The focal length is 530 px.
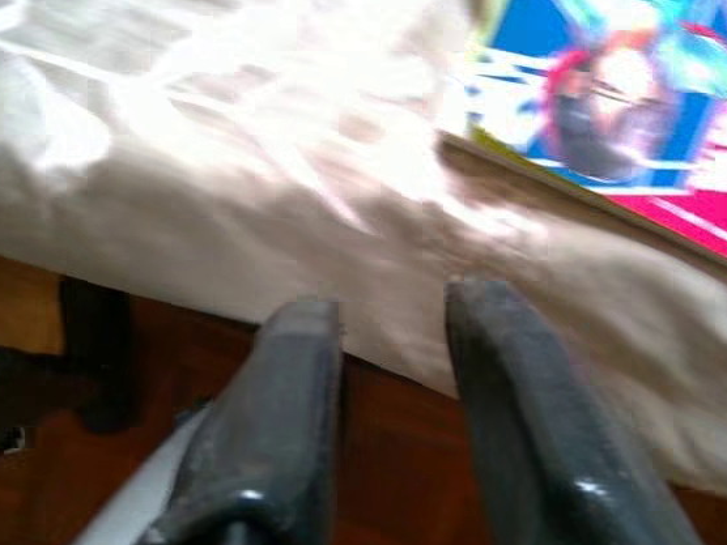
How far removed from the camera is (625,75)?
21.9 centimetres

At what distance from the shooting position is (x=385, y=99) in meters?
0.217

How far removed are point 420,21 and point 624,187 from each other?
11.1 cm

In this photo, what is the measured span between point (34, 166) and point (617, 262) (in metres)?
0.265

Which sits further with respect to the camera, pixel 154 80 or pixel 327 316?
pixel 154 80

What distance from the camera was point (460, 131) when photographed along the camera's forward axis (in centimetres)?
21.6

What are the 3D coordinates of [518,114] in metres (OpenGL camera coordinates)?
(0.065, 0.066, -0.216)

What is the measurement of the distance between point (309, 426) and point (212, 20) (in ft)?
0.664

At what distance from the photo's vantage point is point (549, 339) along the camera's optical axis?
7.1cm

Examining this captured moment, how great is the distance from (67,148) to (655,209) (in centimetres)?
25.4

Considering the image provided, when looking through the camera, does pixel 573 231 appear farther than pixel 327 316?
Yes

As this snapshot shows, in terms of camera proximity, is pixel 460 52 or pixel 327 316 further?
pixel 460 52

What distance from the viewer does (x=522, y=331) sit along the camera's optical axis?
7.3 centimetres

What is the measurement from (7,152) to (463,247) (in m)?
0.205

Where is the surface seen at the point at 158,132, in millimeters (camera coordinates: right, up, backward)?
(-87, 59, -222)

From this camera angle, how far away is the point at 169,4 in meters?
0.213

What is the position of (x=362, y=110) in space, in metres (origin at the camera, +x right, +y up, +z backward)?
(-0.001, 0.068, -0.218)

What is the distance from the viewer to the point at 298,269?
0.834ft

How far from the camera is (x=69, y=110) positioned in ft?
0.721

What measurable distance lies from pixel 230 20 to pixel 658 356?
24.7 cm

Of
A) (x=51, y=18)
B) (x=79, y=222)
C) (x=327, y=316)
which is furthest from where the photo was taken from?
(x=79, y=222)

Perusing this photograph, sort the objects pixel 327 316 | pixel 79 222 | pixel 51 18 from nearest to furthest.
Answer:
1. pixel 327 316
2. pixel 51 18
3. pixel 79 222

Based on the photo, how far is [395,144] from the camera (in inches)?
8.78
